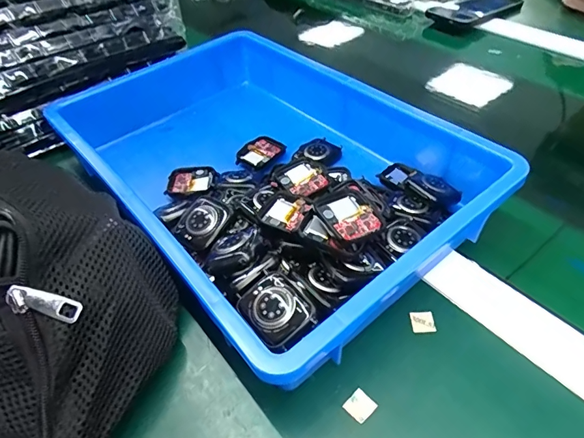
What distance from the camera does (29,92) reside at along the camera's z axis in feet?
1.39

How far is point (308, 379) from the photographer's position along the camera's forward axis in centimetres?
27.4

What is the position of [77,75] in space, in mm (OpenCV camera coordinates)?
(-227, -151, 448)

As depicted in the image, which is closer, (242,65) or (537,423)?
(537,423)

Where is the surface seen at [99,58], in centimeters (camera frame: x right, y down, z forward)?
(-20.8, -17.4, 45.8)

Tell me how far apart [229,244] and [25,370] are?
5.19 inches

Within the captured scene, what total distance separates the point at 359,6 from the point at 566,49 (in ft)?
1.13

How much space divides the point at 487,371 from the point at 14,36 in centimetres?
49.2

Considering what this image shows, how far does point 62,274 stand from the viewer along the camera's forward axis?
24.1 cm

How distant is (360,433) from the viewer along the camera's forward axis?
0.25m

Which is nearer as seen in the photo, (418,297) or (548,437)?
(548,437)

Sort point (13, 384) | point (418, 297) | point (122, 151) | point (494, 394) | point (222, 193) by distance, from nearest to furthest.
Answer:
point (13, 384)
point (494, 394)
point (418, 297)
point (222, 193)
point (122, 151)

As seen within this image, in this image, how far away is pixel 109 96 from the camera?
457mm

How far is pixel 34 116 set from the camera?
443 millimetres

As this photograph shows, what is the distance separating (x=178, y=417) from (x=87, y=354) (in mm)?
70

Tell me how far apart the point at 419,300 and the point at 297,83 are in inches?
13.27

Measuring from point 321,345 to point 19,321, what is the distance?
160 millimetres

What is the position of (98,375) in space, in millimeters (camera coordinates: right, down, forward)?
(-108, 87, 237)

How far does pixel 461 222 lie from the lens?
0.907ft

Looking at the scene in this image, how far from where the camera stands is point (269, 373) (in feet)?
0.70

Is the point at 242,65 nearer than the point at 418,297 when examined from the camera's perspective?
No

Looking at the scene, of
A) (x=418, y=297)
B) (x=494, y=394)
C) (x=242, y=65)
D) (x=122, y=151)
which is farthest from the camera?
(x=242, y=65)

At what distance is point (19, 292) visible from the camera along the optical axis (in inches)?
8.79
